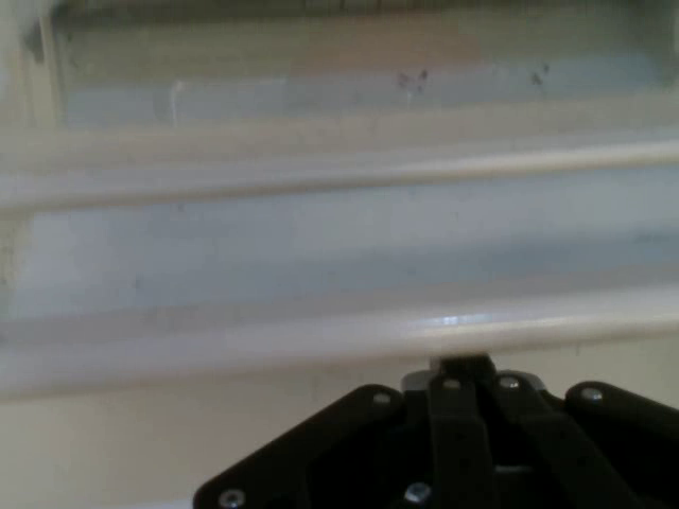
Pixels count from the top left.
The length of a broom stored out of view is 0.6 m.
Operator: Give me the depth of the point near <319, 334>. Answer in inches. Use a full sentence.
Robot: The distance from the camera to the point near <319, 334> is 6.2 inches.
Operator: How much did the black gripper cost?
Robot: The photo can't tell.
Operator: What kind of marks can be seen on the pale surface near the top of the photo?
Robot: There are a few small dark specks or smudges on it.
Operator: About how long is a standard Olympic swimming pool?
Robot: 50 metres
Operator: Along the viewing direction, how far away is the surface at <124, 357> (inches)? Use a full sentence.
Robot: In this image, the depth of the surface at <124, 357> is roughly 6.1 inches.
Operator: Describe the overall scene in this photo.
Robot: A black gripper with visible screws reaches in from the bottom of the view. Beyond it are pale, off-white surfaces with two rounded, light-coloured edges or bars running across the picture. The image is somewhat blurry.
Operator: distance from camera to the surface at <570, 458> (inches)? Use a full sentence.
Robot: The distance from the camera to the surface at <570, 458> is 4.1 inches.
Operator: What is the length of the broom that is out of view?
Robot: The broom is 0.6 m long.
